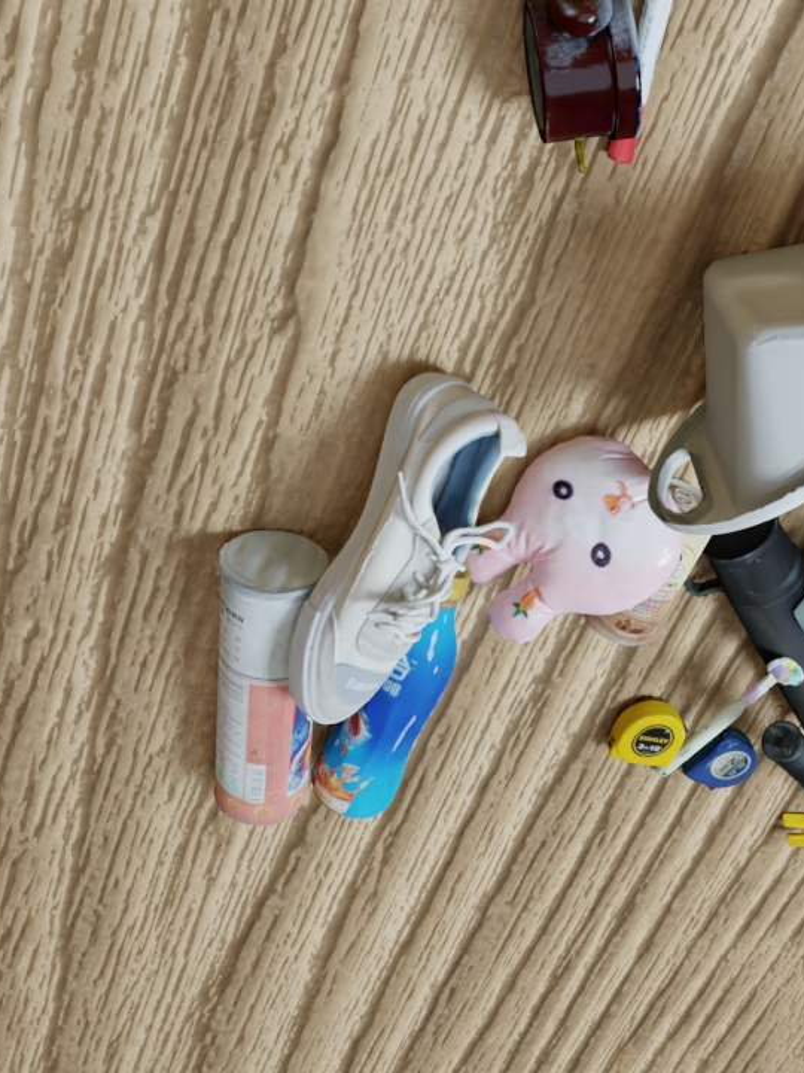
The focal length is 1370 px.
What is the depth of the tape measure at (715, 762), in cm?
114.8
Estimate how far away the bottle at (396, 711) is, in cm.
98.3
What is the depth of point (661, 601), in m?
0.949
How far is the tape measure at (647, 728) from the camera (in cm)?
110.2
